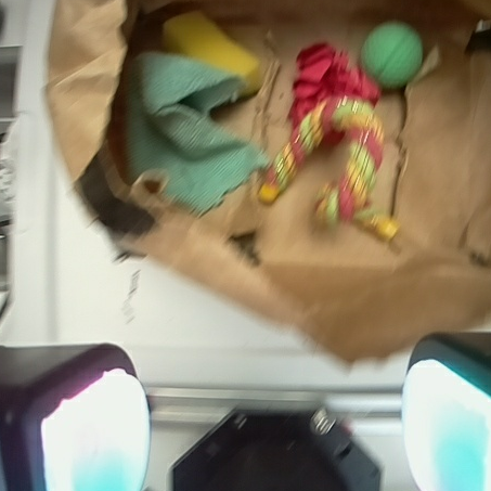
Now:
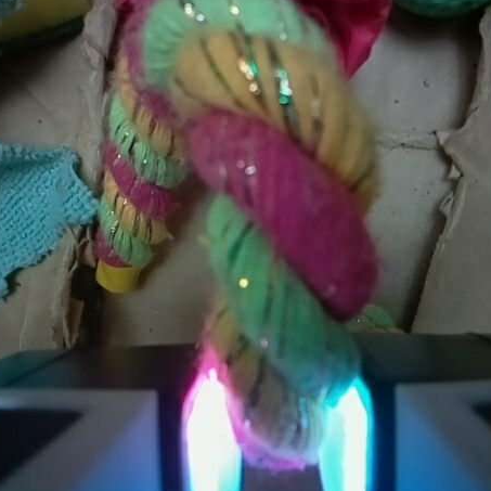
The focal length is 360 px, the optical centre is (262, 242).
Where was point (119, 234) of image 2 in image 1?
[281, 172]
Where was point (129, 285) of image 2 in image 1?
[274, 197]
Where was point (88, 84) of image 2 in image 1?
[257, 116]
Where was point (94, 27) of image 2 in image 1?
[263, 95]
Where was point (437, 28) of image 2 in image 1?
[391, 93]
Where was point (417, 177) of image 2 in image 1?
[388, 152]
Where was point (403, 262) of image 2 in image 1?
[386, 188]
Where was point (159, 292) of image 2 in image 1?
[283, 204]
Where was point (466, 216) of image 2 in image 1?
[410, 166]
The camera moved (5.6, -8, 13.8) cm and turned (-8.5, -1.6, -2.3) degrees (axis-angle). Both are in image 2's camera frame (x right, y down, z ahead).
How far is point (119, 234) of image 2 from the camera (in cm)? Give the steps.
Match in image 1: (281, 172)
Lens distortion: small
Corrected for the turn = (281, 172) rotated by (8.5, 1.6, 2.3) degrees = (296, 115)
Parallax in x = 296 - 119 = 177 px
Pixels from centre = 296 - 262 = 34 px
Depth = (focal length * move right - pixels from centre * move ahead) / parallax = (360 * 5.6 - 34 * 13.8) / 177 = (2016 - 469.2) / 177 = 1546.8 / 177 = 8.7 cm
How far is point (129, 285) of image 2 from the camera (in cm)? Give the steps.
Match in image 1: (274, 197)
Lens distortion: small
Corrected for the turn = (274, 197) rotated by (8.5, 1.6, 2.3) degrees = (288, 142)
Parallax in x = 288 - 129 = 159 px
Pixels from centre = 288 - 262 = 26 px
Depth = (focal length * move right - pixels from centre * move ahead) / parallax = (360 * 5.6 - 26 * 13.8) / 159 = (2016 - 358.8) / 159 = 1657.2 / 159 = 10.4 cm
